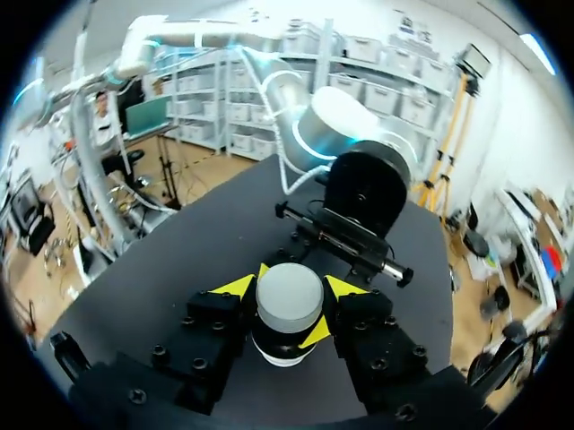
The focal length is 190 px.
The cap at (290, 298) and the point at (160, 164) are 291.1 cm apart.
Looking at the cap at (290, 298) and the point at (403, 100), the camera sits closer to the cap at (290, 298).
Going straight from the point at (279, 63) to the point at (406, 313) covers 63.5 cm.
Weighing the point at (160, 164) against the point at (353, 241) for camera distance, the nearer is the point at (353, 241).
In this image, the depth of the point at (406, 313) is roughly 26.6 cm.
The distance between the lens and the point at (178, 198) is 149.4 cm.
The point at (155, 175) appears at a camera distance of 194.5 cm.
